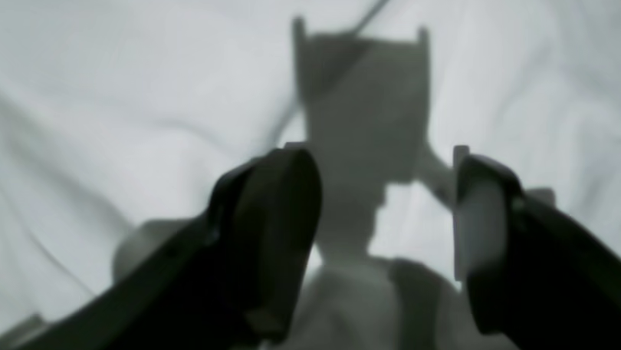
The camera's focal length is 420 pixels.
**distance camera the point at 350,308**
Approximately 128 mm.

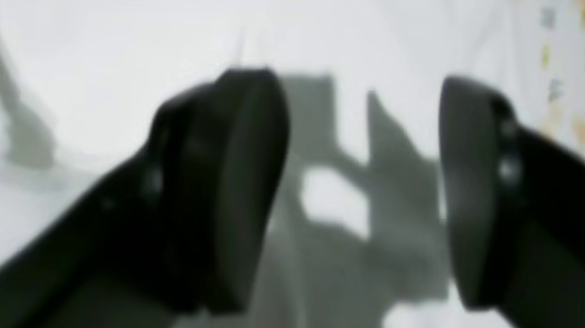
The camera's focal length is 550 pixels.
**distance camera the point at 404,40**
Approximately 262 mm.

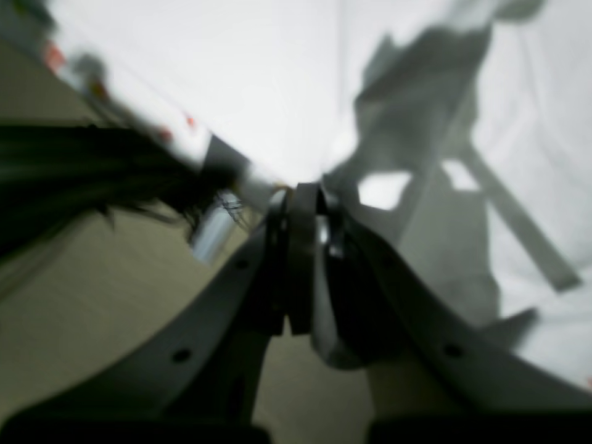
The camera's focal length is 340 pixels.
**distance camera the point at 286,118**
Approximately 203 mm.

